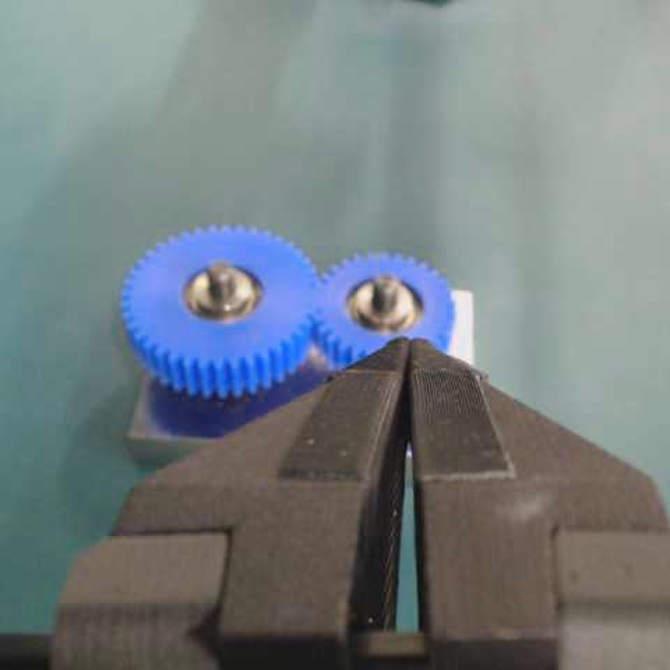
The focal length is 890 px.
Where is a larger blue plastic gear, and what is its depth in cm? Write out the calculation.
Position in the image: (200, 356)
Endpoints: (123, 312), (310, 312)
Size in pixels = 310 - 123 = 187 px
True size ≈ 7.5 cm
Depth = focal length × true size / size in pixels = 890 × 7.5 / 187 = 35.7 cm
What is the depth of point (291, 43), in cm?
61.8
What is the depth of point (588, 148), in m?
0.57
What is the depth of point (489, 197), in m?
0.53
